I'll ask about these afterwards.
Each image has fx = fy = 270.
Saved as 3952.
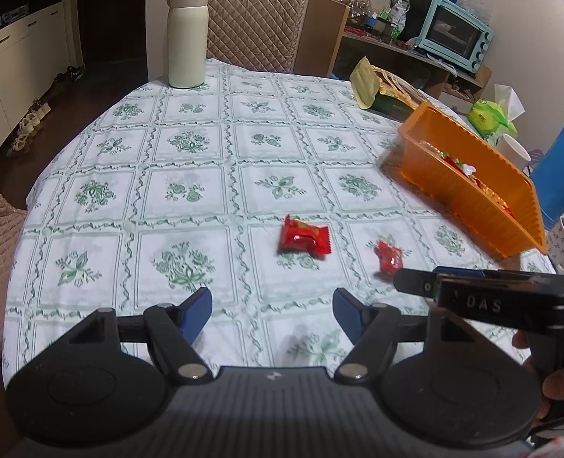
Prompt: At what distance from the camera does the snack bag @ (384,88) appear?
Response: Approximately 17.1 inches.

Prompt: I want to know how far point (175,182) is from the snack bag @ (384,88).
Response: Approximately 15.8 inches.

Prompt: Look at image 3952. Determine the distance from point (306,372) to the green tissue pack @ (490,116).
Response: Approximately 32.0 inches.

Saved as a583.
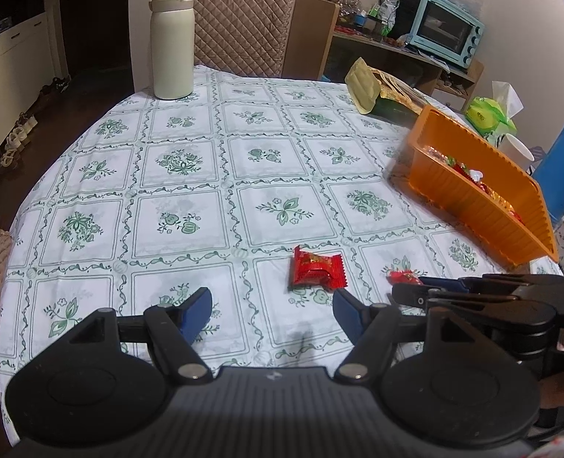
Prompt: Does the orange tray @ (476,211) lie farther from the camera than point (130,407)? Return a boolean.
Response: True

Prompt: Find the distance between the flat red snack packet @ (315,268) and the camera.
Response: Approximately 8.3 inches.

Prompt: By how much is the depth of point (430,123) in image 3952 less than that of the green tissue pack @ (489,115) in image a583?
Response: 4.1 inches.

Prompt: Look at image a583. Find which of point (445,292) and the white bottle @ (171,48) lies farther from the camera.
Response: The white bottle @ (171,48).

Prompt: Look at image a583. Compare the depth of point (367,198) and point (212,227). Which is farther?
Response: Point (367,198).

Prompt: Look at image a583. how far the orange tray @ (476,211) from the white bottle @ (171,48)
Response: Approximately 18.4 inches.

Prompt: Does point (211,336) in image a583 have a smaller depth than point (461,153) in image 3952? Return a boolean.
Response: True

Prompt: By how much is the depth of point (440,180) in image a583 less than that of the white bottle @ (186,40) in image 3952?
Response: 1.9 inches.

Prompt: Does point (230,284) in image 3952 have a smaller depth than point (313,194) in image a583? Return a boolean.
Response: True

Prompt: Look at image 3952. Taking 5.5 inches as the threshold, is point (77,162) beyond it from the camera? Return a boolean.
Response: True

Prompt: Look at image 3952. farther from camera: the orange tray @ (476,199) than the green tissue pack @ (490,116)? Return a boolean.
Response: False

